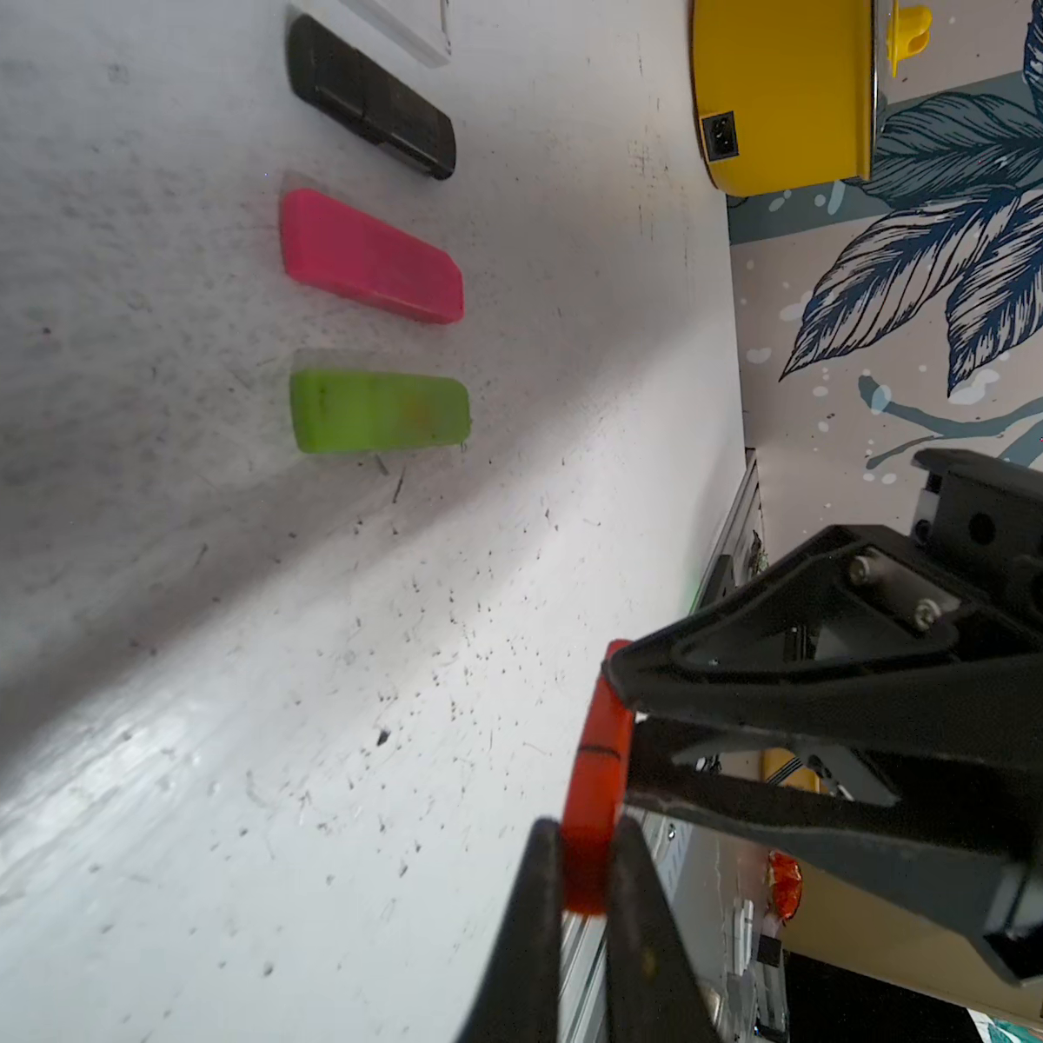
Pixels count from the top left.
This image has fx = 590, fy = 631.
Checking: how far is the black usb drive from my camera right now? Looking through the camera, the black usb drive is about 13.7 cm away.
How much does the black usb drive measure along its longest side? Measured along its longest side, the black usb drive is about 5.0 cm.
